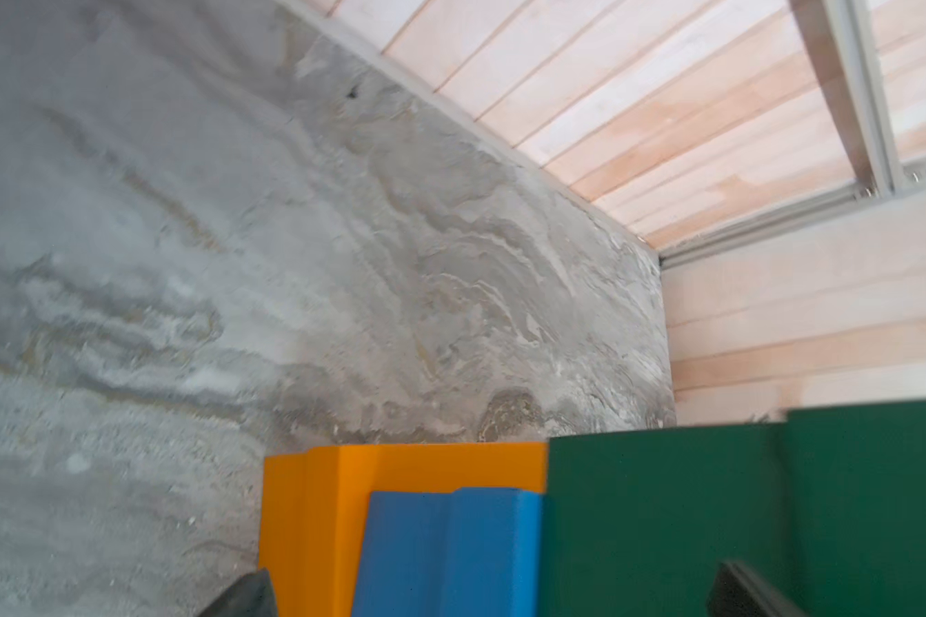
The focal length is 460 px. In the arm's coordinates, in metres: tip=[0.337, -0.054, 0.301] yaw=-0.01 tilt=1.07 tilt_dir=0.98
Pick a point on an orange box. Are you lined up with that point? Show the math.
Orange box: pixel (320, 484)
Spot straight below the gripper: (162, 532)
Error right in the picture ~ 0.051 m
Error up in the picture ~ 0.025 m
Picture right, in the arm's axes = (cos(yaw), sin(yaw)) = (cos(-0.01), sin(-0.01)) = (1.000, -0.010)
Picture up, in the arm's axes = (-sin(yaw), cos(yaw)) = (0.010, 1.000)
Move = error right * picture right + error up * picture up = 0.051 * (1.000, -0.010) + 0.025 * (0.010, 1.000) = (0.051, 0.024) m
New position = tip + move = (0.337, -0.054) + (0.051, 0.024) = (0.388, -0.030) m
Distance to move = sqrt(0.051**2 + 0.024**2) = 0.056 m
Lined up (within 0.02 m)? 0.056 >= 0.02, so no
